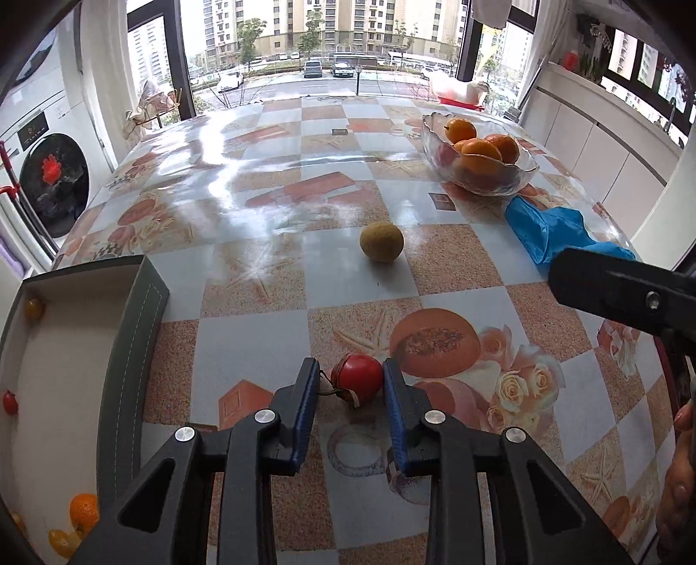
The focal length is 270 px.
Input: How wide should I open the fingers to get around the yellow fruit at (380, 238)? Give it in cm. Answer in a sentence.
Output: The breadth of the yellow fruit at (380, 238) is about 2.6 centimeters.
Input: What's the 3D distance the orange at (457, 130) to the brown round fruit at (508, 147)? Give it in cm. Answer in a sentence.
Output: From the orange at (457, 130) to the brown round fruit at (508, 147) it is 6.6 centimeters.
Input: how far away is the brown round fruit at (508, 147) from the camera in this shot
Give it in cm. Answer in a sentence.
Output: The distance from the camera to the brown round fruit at (508, 147) is 18.8 centimeters.
Input: Checking: how far is the yellow fruit at (380, 238) from my camera right now? Give it in cm. Answer in a sentence.
Output: The z-distance from the camera to the yellow fruit at (380, 238) is 15.4 centimeters.
